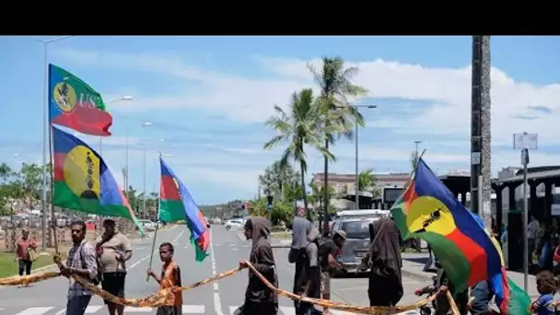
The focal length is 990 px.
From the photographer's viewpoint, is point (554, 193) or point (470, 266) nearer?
point (470, 266)

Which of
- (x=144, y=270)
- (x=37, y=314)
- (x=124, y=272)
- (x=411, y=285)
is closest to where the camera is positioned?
(x=124, y=272)

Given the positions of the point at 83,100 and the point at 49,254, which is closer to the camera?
the point at 83,100

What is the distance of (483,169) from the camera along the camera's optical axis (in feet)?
59.6

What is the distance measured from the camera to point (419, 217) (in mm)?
11414

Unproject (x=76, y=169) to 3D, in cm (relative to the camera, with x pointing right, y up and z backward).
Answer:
(-251, -15, -1223)

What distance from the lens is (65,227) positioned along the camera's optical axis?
70.1 m

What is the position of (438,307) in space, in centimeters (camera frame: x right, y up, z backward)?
(197, -186, -1228)

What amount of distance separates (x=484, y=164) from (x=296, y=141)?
110ft

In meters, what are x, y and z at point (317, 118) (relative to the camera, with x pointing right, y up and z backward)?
(1.90, 1.99, -50.31)

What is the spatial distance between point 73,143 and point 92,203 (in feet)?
2.58

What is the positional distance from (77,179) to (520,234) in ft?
55.5

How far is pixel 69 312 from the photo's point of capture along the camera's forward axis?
38.8 feet

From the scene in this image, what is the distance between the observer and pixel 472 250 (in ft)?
35.4

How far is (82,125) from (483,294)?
5.33 meters

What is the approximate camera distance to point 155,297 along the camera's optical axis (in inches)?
488

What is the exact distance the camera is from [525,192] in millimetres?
17281

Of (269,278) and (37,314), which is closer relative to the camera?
(269,278)

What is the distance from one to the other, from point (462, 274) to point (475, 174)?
7412 millimetres

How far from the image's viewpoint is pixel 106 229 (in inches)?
558

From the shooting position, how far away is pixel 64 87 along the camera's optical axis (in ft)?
40.8

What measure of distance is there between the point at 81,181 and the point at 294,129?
39311 mm

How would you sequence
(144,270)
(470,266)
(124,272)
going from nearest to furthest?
(470,266), (124,272), (144,270)
